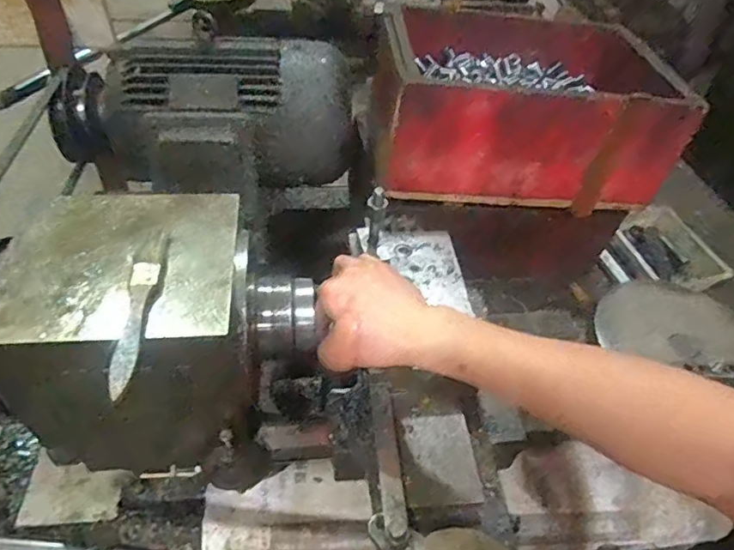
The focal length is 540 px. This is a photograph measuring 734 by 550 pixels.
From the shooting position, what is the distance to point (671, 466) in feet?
1.063

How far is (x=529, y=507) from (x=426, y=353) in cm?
30.3

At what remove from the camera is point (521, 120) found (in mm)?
613

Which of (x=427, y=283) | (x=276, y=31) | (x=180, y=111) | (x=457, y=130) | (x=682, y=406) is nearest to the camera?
(x=682, y=406)

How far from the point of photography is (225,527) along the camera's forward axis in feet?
1.836

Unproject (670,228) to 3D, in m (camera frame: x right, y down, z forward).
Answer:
(0.500, -0.076, 0.893)

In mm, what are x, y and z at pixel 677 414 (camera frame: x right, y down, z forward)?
(182, 82, 320)

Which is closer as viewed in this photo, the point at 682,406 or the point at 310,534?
the point at 682,406

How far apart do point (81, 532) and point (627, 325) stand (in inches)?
24.85

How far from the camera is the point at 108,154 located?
2.268 feet

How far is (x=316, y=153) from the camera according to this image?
2.360 feet

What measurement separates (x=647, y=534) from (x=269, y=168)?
2.069ft

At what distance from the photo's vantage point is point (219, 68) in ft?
2.226

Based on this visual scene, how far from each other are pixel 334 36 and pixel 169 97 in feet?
2.091

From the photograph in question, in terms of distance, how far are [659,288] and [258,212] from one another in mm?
515

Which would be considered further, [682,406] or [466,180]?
[466,180]

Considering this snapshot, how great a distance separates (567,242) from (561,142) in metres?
0.300

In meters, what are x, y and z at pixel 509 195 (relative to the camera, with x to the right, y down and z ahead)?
(0.180, -0.101, 0.684)

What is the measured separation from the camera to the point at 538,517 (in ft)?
1.928

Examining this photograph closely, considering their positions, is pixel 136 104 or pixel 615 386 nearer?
pixel 615 386

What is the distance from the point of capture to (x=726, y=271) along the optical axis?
2.720 feet

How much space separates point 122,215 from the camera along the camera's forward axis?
0.441 metres

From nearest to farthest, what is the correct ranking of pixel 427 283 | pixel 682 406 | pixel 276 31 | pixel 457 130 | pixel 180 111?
1. pixel 682 406
2. pixel 427 283
3. pixel 457 130
4. pixel 180 111
5. pixel 276 31
